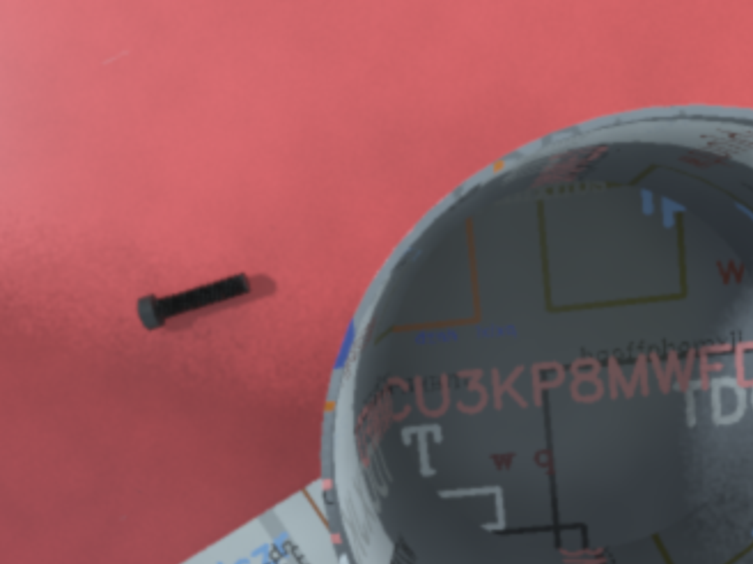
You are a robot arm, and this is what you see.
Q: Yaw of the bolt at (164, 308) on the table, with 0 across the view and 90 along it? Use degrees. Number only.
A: 17
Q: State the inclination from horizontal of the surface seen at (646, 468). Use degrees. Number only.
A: 0
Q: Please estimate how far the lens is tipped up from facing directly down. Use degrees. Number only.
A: 5
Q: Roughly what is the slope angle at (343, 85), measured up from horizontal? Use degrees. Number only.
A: 0
